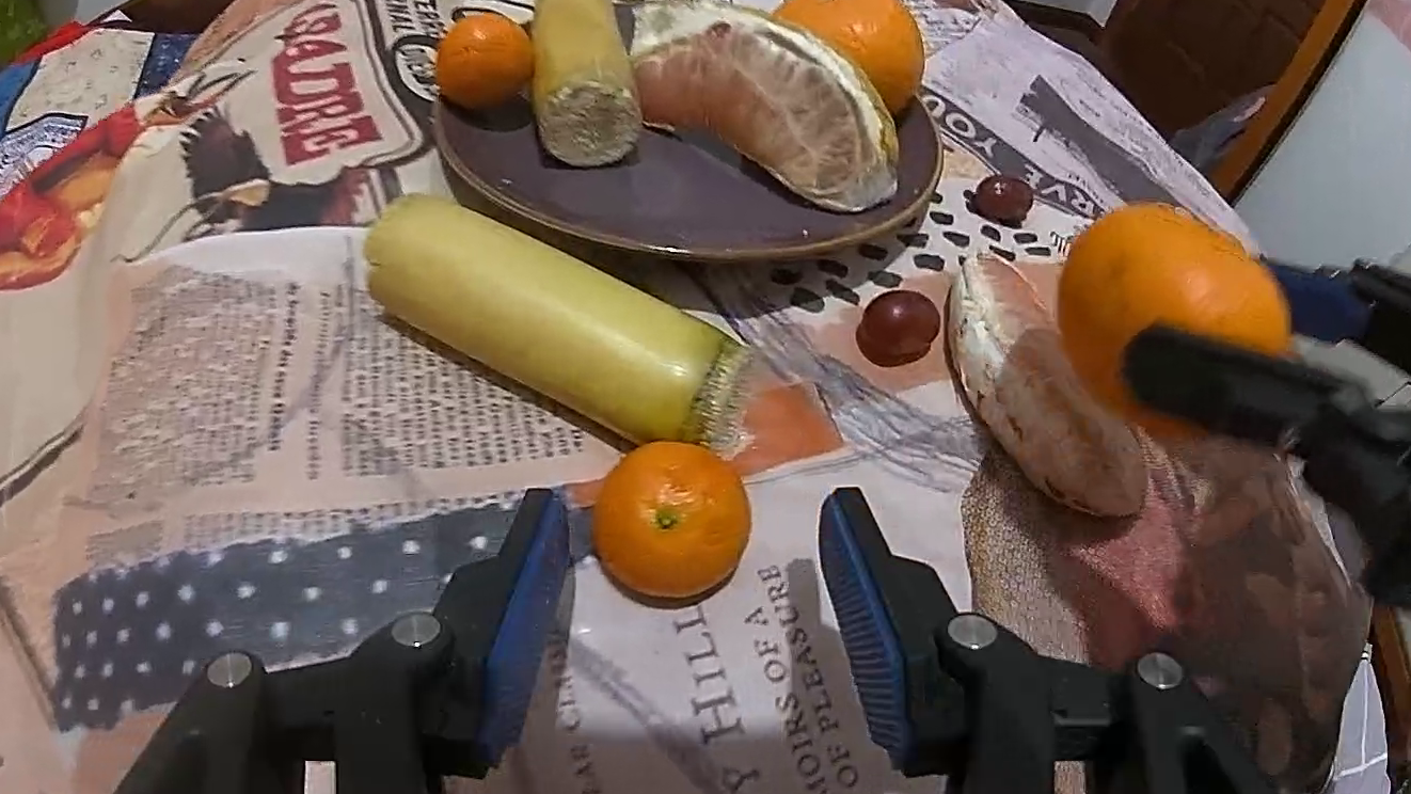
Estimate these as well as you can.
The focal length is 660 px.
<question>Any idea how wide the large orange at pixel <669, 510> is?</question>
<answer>3.3 centimeters</answer>
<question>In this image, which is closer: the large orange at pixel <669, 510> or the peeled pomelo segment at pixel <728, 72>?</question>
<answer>the large orange</answer>
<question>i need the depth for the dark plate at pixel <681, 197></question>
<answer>22.1 centimeters</answer>
